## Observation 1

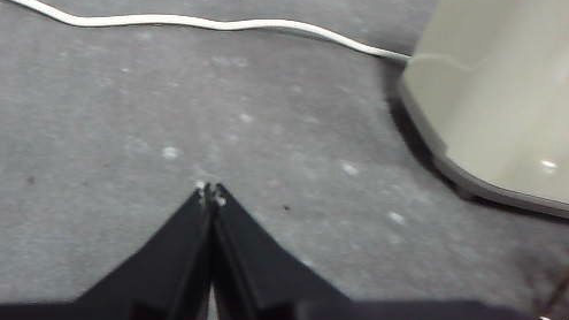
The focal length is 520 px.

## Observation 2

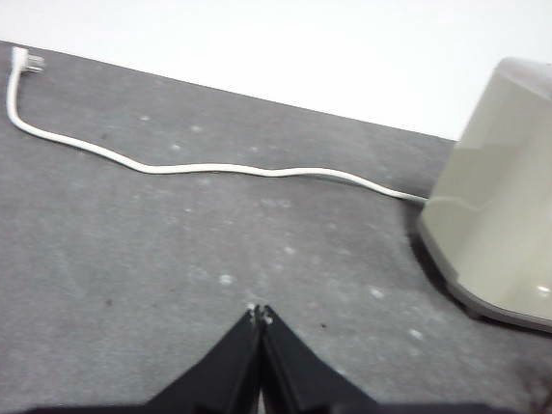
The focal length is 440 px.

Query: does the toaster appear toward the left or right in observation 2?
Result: Right
